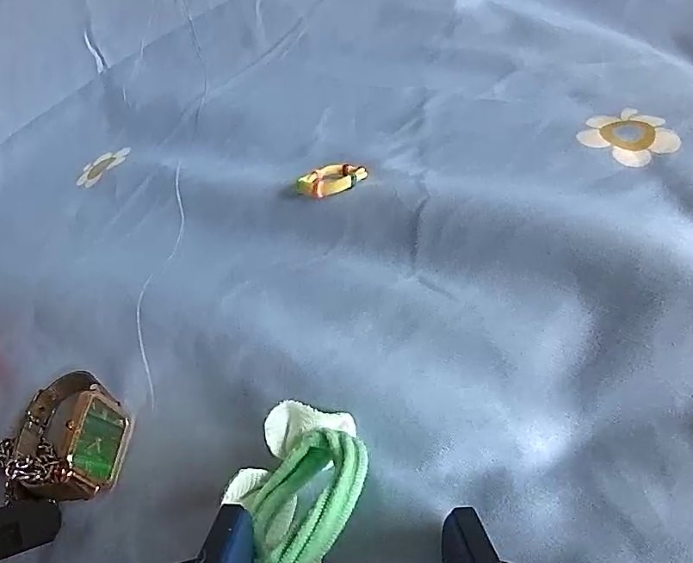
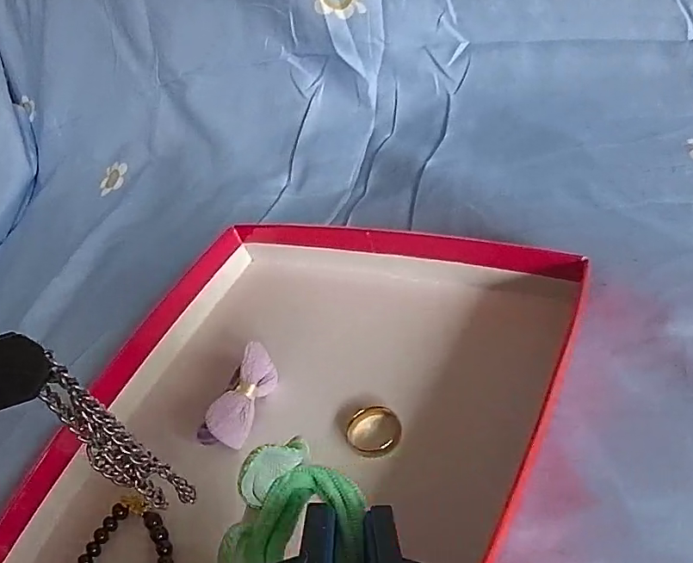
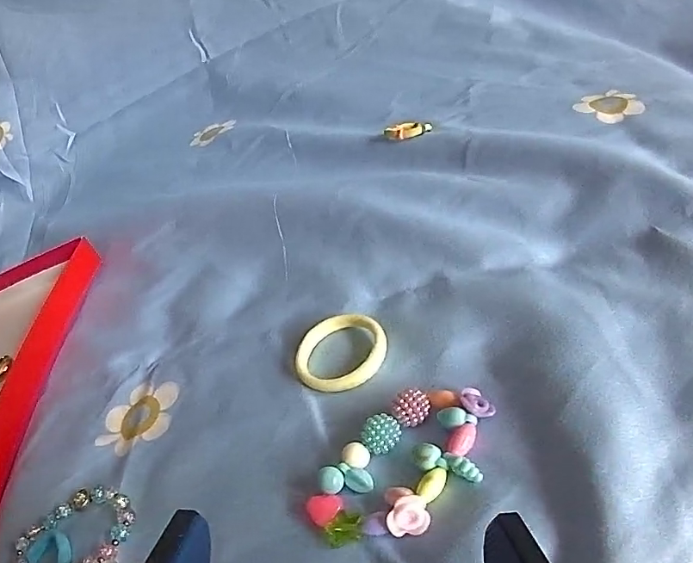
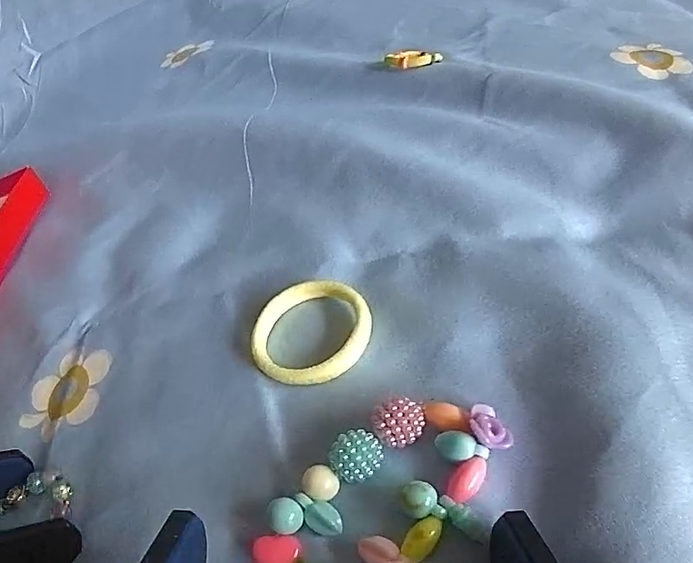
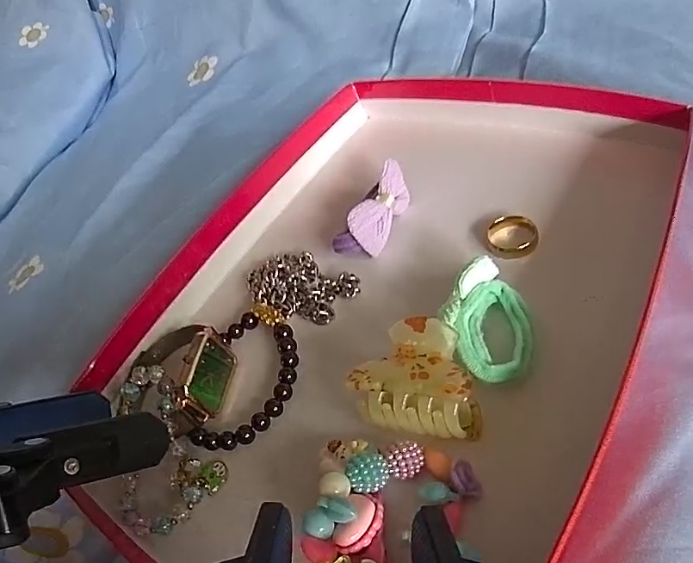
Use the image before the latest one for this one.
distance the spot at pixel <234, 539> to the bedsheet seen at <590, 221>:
15 centimeters.
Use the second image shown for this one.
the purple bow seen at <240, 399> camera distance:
23 centimeters.
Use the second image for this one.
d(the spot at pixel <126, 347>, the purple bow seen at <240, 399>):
8 centimeters.
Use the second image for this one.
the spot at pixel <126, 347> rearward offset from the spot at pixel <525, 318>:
4 centimeters.
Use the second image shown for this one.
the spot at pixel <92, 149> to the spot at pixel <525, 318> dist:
60 centimeters.
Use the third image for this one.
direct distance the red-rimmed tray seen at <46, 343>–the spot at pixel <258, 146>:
21 centimeters.
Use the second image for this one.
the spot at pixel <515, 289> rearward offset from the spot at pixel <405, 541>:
7 centimeters.
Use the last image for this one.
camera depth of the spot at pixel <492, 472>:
15 centimeters.
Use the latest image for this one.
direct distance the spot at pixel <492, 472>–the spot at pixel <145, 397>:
14 centimeters.
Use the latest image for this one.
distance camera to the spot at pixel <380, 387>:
17 centimeters.
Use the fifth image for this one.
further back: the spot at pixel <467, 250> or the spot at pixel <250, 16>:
The spot at pixel <250, 16>.
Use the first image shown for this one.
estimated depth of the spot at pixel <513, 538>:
11 centimeters.
